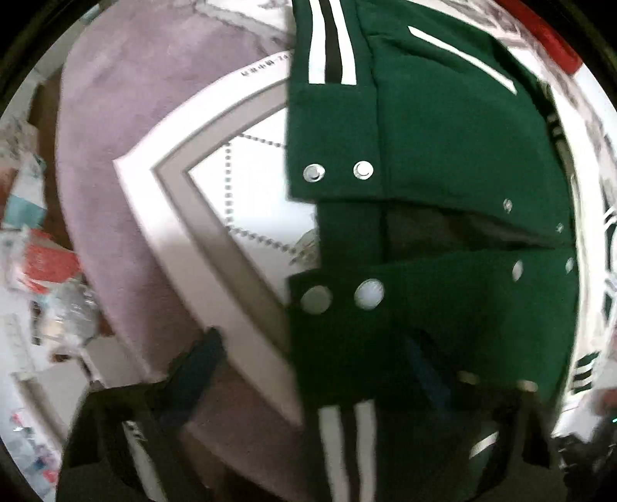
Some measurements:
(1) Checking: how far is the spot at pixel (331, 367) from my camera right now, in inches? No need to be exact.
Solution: roughly 5 in
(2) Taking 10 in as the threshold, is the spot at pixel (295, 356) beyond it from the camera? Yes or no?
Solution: no
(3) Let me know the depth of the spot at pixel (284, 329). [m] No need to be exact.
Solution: roughly 0.13 m
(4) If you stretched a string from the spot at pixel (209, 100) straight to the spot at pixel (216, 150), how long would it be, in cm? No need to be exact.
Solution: roughly 4 cm
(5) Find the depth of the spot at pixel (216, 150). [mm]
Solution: roughly 126 mm
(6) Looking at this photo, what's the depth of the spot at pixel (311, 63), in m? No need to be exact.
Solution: roughly 0.12 m
